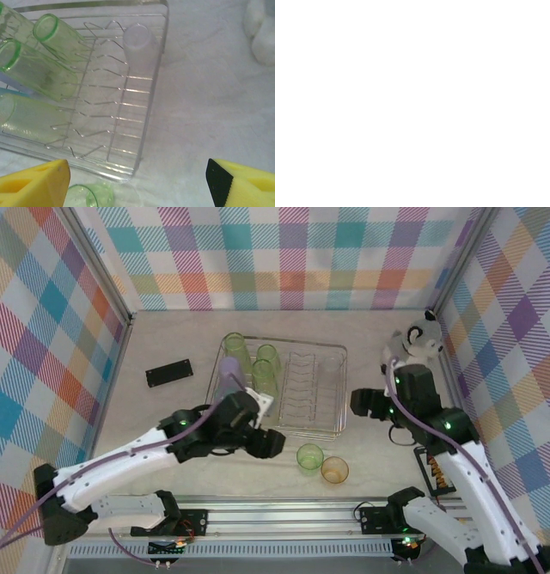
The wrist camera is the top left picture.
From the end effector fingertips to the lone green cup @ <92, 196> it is 21.1 centimeters.
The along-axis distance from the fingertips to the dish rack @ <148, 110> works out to 24.2 centimeters.
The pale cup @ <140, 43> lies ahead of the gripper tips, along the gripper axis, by 23.4 centimeters.
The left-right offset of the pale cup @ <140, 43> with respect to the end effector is 0.5 centimeters to the right.
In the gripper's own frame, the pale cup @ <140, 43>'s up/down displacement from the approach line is 3.8 centimeters up.
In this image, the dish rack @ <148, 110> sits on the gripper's right.
